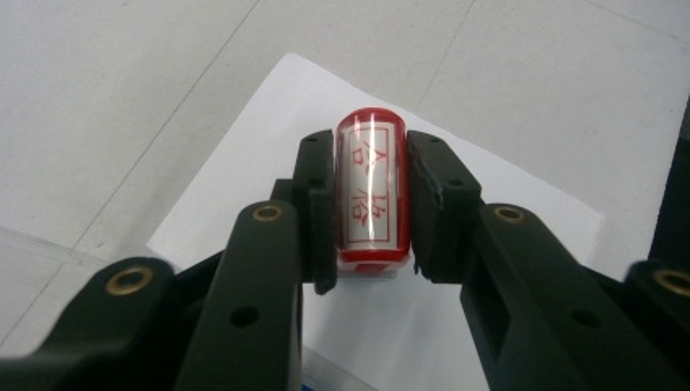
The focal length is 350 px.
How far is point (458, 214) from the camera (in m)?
0.08
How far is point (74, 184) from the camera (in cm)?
14.1
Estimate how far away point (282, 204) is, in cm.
8.3
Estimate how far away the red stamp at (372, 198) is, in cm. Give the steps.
True size ≈ 5.0 cm
Opposite edges: (372, 108), (372, 272)
Apparent size = 272 - 108 = 164 px
Distance from the camera = focal length * true size / apparent size = 350 * 5.0 / 164 = 10.7 cm
